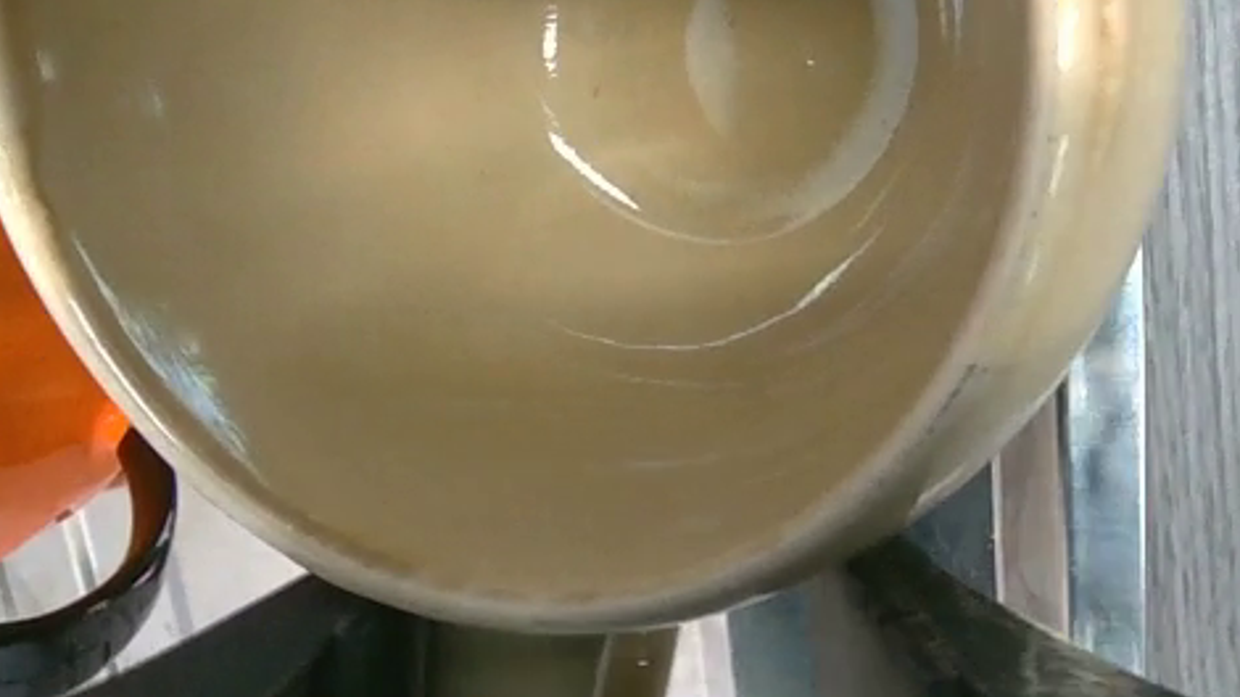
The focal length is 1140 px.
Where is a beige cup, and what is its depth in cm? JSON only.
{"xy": [568, 67], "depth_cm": 14.7}
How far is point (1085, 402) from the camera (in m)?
0.155
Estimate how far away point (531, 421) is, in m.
0.118
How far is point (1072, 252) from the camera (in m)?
0.083
